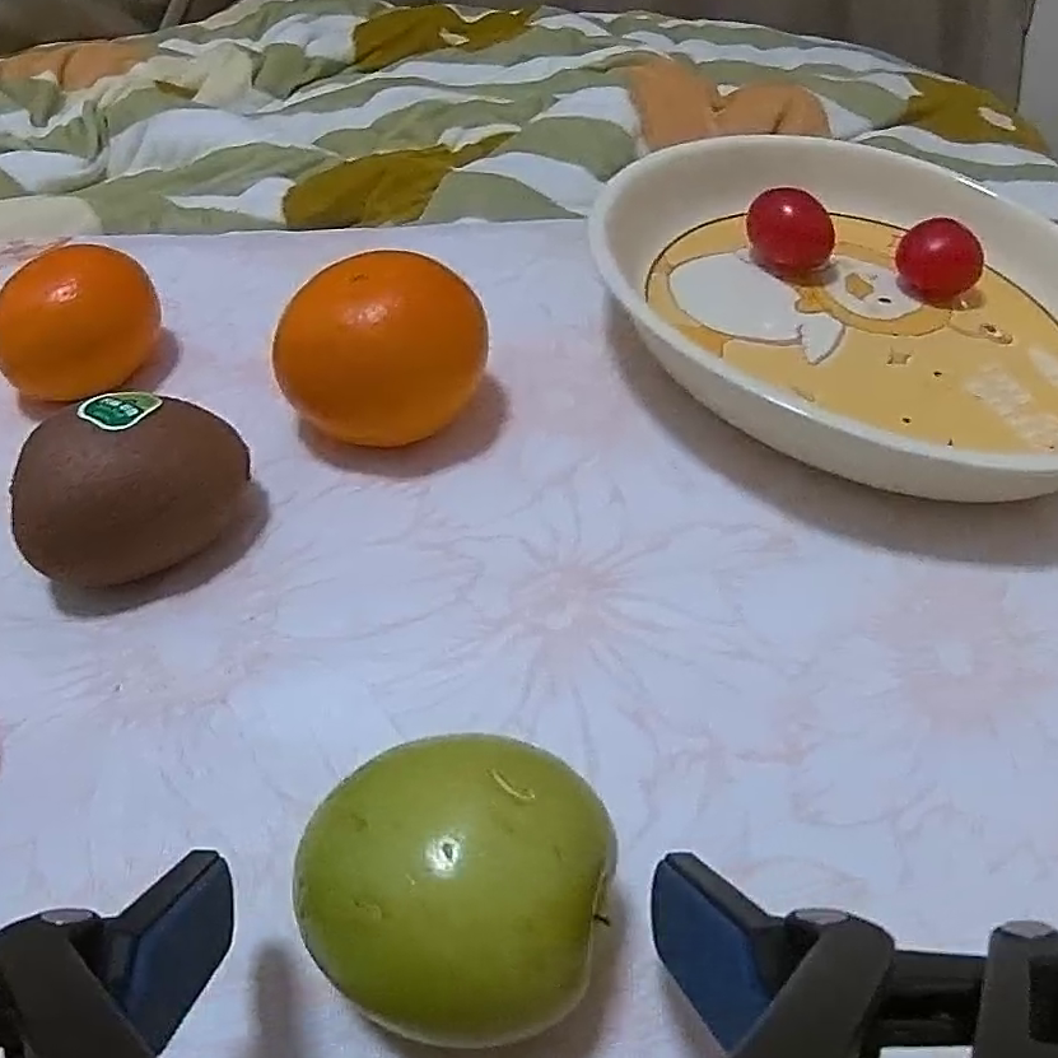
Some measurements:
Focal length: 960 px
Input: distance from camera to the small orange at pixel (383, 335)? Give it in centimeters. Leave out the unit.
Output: 23.8
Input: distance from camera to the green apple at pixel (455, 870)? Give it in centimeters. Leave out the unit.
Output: 12.4
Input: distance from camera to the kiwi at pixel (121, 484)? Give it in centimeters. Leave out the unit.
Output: 21.9
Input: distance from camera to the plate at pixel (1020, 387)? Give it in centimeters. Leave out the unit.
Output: 26.5
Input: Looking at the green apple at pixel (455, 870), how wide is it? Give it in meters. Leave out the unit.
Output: 0.044
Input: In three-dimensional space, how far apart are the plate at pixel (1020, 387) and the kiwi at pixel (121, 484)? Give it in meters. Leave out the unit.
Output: 0.277
